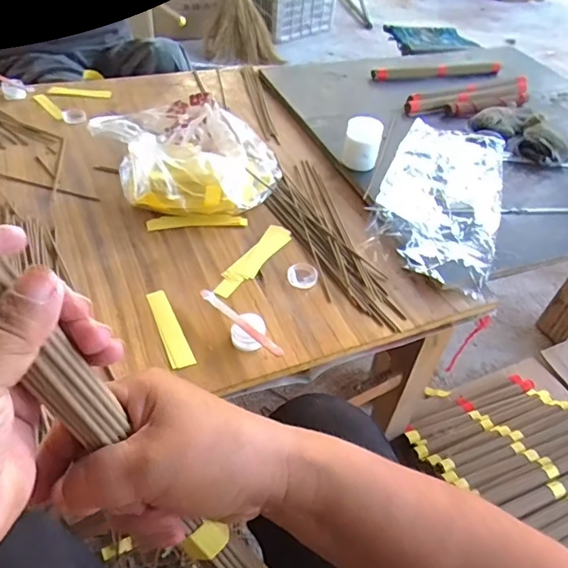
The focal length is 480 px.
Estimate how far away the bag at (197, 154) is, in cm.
72.6
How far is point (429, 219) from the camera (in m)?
0.72
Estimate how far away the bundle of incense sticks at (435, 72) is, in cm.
110.0
